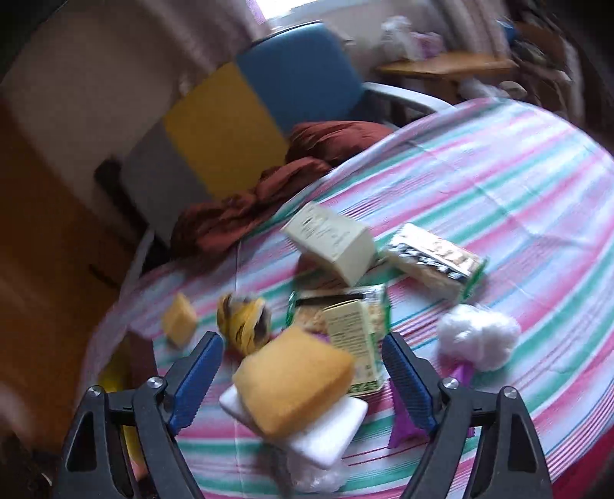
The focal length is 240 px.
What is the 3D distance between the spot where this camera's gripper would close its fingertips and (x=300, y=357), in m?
0.03

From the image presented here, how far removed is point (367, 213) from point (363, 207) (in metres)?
0.01

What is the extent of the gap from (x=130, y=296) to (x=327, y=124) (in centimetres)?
75.6

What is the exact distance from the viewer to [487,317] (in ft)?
0.42

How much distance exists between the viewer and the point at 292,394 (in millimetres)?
124

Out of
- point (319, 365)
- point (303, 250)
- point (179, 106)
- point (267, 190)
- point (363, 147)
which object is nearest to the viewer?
point (319, 365)

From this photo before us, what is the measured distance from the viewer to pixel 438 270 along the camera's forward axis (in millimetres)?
187

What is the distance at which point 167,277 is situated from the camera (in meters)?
0.49

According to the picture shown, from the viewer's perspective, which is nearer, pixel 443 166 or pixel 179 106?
pixel 443 166

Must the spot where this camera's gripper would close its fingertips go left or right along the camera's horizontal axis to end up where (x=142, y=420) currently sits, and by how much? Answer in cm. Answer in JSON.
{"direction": "left", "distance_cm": 4.9}

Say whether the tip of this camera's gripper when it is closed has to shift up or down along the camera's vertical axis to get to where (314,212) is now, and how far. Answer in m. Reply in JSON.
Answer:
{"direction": "up", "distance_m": 0.101}

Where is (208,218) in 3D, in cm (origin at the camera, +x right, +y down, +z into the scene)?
(-16.3, -8.7, 38.5)

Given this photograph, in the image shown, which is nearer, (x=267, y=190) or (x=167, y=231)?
(x=267, y=190)

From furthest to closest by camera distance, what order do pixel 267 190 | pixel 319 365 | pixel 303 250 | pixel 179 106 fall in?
1. pixel 179 106
2. pixel 267 190
3. pixel 303 250
4. pixel 319 365

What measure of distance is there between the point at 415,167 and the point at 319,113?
0.61 m

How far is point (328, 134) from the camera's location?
1.688 ft

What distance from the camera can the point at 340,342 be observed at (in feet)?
0.55

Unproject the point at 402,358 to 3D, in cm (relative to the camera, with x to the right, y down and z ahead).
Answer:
(4.1, 3.7, 8.4)

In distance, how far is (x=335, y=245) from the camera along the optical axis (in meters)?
0.22

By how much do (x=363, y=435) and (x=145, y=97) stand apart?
4.650 ft

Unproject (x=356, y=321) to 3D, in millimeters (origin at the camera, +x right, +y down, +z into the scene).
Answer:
(40, 39, 166)

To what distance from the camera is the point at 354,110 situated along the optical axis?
724 mm

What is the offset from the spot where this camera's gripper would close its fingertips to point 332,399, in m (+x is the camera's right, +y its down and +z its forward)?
(0.018, 0.048, 0.005)

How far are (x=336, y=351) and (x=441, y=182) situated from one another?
0.861ft

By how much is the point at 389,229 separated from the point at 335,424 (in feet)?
0.71

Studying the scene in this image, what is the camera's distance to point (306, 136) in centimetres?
54.3

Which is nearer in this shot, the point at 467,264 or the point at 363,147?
the point at 467,264
